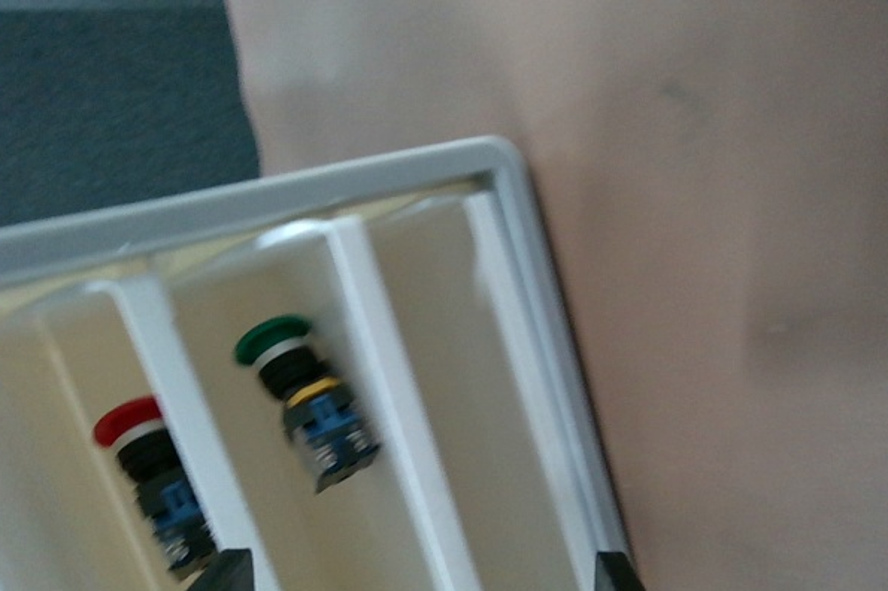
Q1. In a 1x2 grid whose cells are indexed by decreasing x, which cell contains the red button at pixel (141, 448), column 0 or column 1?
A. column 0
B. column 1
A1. B.

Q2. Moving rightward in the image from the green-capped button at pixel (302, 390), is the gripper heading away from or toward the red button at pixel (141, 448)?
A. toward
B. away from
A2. B.

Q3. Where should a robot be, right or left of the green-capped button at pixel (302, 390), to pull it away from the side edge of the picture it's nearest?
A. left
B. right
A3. B.

